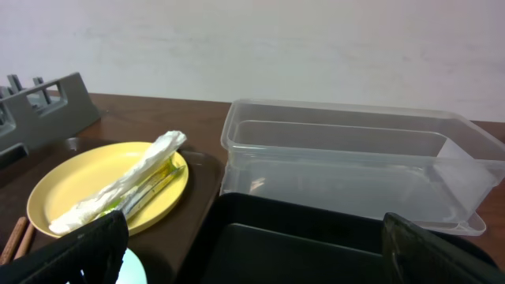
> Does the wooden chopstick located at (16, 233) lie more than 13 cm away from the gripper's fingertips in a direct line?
yes
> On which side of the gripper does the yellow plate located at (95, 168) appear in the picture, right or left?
left
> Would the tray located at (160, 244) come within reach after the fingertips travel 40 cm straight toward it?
yes
